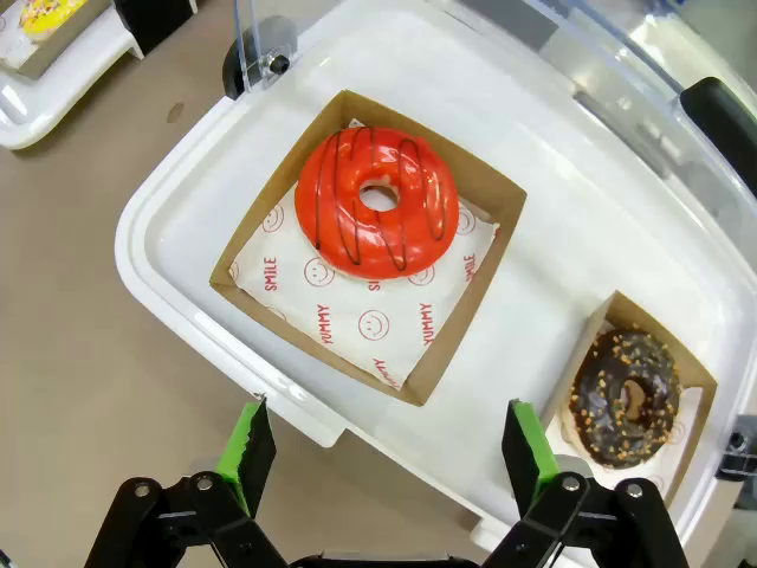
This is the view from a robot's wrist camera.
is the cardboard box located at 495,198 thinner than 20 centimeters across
Yes.
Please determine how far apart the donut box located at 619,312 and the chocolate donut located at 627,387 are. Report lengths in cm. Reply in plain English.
Looks like 4.9 centimeters.
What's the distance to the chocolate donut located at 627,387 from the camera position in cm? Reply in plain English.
Approximately 23.8 centimeters.
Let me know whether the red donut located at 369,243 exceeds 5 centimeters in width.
Yes.
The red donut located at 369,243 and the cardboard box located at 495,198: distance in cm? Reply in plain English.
About 8.6 centimeters.
